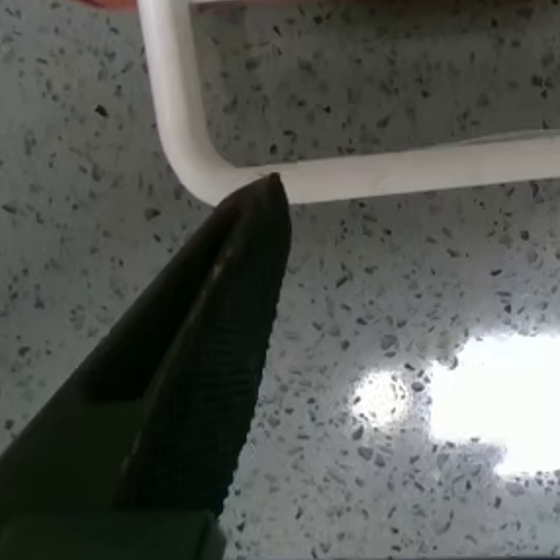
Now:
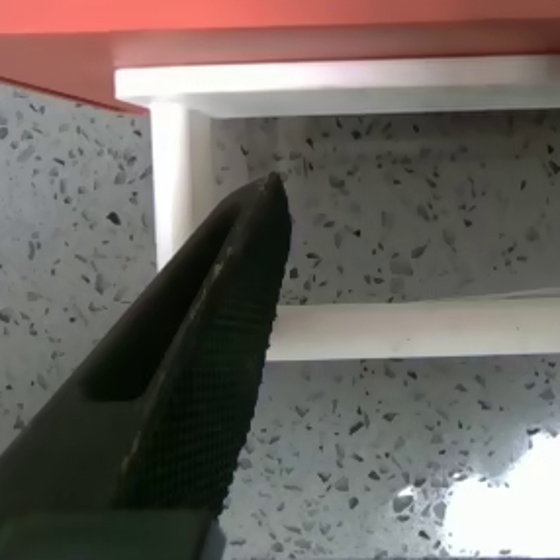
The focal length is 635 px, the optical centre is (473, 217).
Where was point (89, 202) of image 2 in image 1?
[76, 98]
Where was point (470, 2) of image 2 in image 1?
out of view
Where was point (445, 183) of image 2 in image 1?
[402, 59]
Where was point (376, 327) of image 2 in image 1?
[355, 171]
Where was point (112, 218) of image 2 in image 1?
[100, 111]
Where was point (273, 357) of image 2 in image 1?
hidden
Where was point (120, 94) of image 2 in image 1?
out of view
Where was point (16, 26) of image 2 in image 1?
out of view
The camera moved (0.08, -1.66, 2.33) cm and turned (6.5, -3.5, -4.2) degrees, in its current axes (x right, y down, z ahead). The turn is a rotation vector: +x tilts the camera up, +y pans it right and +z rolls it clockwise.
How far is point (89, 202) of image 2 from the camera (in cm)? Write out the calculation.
Match in image 1: (76, 98)
Lens distortion: small
Without the rotation = (76, 98) rotated by (-6.5, 3.5, 4.2) degrees = (141, 148)
Shift in y = 148 - 202 = -54 px
Pixels from centre = 148 - 217 = -69 px
Depth = (focal length * move down - pixels from centre * move ahead) / shift = (635 * (-1.66) - (-69) * 2.33) / (-54) = (-1054.1 - (-160.77)) / (-54) = -893.33 / (-54) = 16.5 cm
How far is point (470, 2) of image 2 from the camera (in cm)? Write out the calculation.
Match in image 1: out of view, so can't triangulate
Depth by eye ~ 8.4 cm
